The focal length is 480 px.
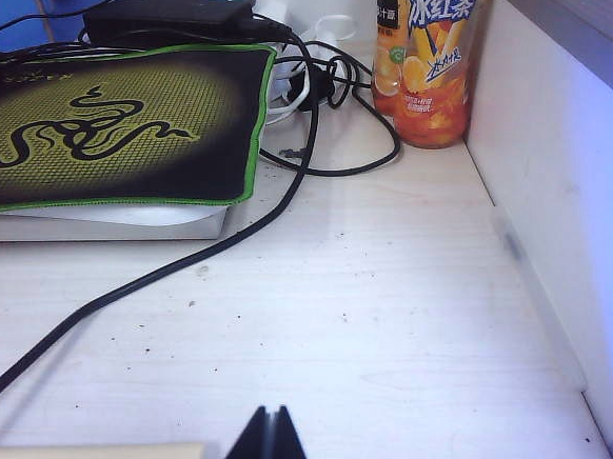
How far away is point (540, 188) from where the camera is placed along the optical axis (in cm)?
29.2

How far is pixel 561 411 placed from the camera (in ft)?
0.77

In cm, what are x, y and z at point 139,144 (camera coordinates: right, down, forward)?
(-11.2, -5.7, 32.4)

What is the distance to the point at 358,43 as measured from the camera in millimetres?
644

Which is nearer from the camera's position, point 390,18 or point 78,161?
point 78,161

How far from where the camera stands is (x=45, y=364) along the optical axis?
0.886ft

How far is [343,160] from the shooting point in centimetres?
42.8

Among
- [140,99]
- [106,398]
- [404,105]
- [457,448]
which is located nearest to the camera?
[457,448]

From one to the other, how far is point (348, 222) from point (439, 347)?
0.12 meters

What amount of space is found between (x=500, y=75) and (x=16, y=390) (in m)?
0.37

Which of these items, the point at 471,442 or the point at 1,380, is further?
the point at 1,380

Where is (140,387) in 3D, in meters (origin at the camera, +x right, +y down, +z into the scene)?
(-0.087, 0.083, 0.256)

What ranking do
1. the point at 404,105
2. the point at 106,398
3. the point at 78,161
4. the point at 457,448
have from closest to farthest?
1. the point at 457,448
2. the point at 106,398
3. the point at 78,161
4. the point at 404,105

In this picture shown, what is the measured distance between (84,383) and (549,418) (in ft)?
0.78

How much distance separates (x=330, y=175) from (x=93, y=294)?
204 mm

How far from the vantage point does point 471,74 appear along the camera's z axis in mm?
417

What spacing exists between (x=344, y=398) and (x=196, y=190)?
143mm

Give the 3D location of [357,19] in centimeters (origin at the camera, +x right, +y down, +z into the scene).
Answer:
(6.9, -28.4, 64.4)

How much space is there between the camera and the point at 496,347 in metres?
0.26

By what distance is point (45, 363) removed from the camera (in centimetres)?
27.1

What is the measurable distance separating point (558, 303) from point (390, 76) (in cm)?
27.3

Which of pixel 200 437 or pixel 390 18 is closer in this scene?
pixel 200 437

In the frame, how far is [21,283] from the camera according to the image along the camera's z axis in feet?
1.05
